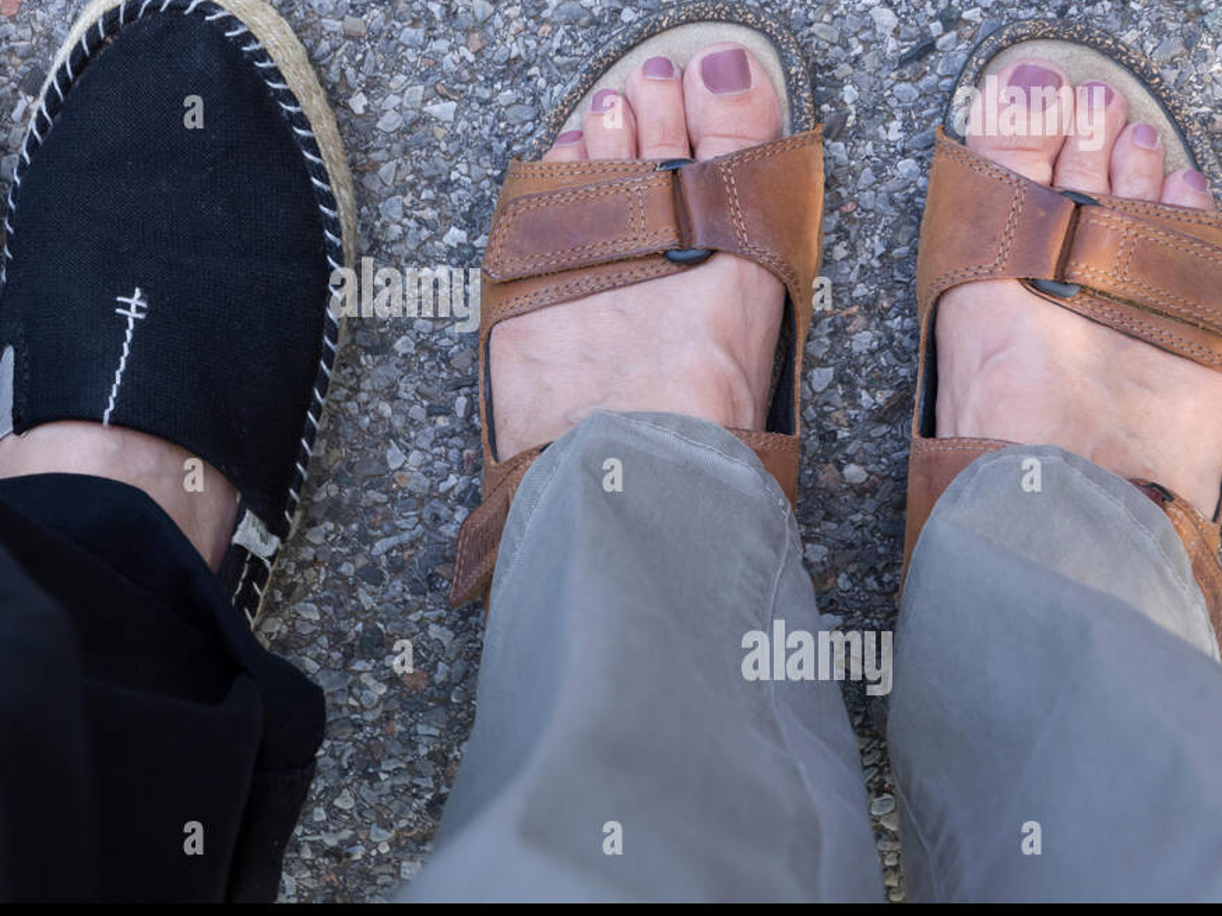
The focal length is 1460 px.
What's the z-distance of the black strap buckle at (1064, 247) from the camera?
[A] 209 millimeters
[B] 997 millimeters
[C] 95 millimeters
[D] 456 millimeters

[D]

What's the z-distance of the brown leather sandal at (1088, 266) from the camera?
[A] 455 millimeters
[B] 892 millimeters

[A]

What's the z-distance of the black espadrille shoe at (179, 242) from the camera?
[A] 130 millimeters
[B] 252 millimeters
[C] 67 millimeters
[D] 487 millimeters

[D]

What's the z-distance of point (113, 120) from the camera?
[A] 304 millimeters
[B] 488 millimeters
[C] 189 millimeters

[B]

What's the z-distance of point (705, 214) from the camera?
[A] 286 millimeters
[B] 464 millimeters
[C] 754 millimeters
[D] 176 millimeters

[B]

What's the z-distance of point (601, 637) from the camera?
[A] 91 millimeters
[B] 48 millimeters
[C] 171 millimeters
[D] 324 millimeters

[D]

